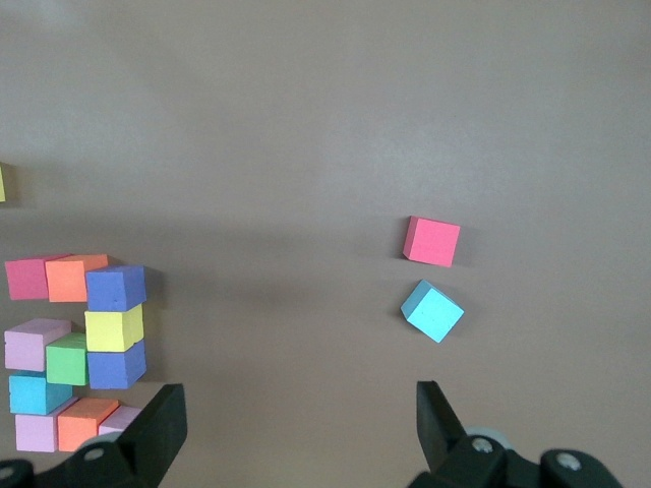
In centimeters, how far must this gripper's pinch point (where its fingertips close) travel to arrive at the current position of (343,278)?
45.3

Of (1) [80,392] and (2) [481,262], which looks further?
(1) [80,392]

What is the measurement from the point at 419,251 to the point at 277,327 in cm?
25.8

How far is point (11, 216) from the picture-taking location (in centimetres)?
63.6

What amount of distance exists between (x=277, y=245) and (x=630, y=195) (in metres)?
0.531

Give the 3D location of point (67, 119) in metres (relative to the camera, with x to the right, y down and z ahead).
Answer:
(-0.407, -0.198, 0.610)

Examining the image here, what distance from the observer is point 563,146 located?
572mm

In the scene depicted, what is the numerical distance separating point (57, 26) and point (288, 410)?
69.9 centimetres

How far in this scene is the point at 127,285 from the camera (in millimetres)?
585

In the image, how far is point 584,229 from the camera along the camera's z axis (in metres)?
0.585

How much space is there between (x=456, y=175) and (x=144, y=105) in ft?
1.593

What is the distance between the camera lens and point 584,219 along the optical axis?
22.95 inches

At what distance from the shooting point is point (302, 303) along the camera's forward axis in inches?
24.60

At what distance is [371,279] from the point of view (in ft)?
2.012

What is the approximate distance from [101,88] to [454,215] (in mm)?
574

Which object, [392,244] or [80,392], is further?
[80,392]

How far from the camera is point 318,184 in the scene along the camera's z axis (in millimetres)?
600

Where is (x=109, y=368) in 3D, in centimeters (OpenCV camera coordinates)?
(-33.3, 18.7, 59.4)

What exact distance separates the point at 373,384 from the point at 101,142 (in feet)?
1.897

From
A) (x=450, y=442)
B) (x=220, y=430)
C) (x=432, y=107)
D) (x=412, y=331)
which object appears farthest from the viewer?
(x=220, y=430)

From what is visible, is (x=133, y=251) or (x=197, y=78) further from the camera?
(x=133, y=251)

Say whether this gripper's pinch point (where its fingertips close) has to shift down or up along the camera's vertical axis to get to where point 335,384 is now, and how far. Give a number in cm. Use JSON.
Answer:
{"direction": "down", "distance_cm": 16.7}

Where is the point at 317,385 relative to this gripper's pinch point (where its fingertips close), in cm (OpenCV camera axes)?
(-0.6, 16.9, 47.7)

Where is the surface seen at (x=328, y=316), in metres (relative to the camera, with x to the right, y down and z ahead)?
(0.000, 0.113, 0.625)

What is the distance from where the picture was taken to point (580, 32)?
55.1 cm

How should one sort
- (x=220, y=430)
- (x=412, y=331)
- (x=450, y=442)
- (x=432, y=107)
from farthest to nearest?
(x=220, y=430)
(x=412, y=331)
(x=432, y=107)
(x=450, y=442)

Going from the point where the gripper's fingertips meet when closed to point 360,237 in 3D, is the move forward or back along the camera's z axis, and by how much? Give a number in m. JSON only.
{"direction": "forward", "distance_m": 0.442}
